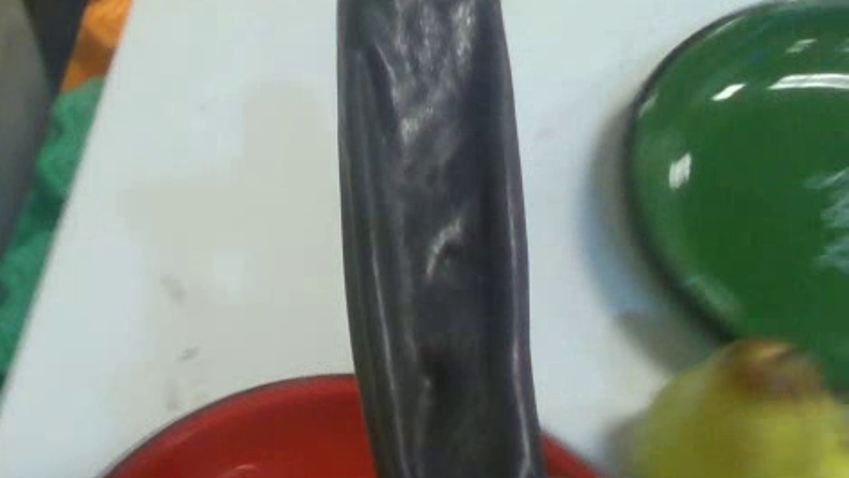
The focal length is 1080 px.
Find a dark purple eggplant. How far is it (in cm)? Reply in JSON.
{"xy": [428, 137], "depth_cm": 18.0}
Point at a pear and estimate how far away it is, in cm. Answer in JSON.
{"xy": [738, 446], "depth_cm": 35.9}
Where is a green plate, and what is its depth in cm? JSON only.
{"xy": [738, 137], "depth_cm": 50.6}
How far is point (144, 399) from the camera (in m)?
0.46
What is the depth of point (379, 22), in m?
0.18
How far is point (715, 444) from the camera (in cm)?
36.5
